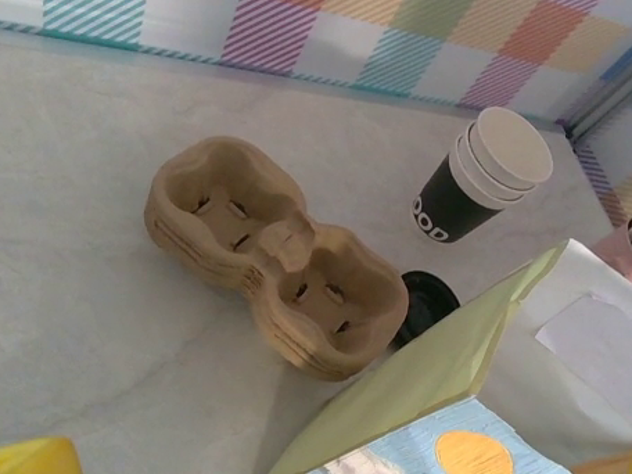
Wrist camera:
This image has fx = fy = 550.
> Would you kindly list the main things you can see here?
Cup carrier, stacked paper cups, black lid, paper bag, checked cloth, yellow object
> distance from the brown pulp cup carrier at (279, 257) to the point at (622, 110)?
about 0.699 m
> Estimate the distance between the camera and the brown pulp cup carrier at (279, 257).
about 0.408 m
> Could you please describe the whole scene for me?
A brown pulp carrier sits on a pale, marbled surface, with a stack of black and white paper cups and a black round lid nearby. An open paper bag with a blue and yellow picture fills the lower right, and part of a yellow object shows at the lower left. A colourful checked material runs along the top.
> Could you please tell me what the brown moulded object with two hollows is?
A two-cup drink carrier
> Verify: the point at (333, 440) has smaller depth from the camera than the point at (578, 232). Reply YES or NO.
YES
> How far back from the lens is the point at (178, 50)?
about 0.606 m
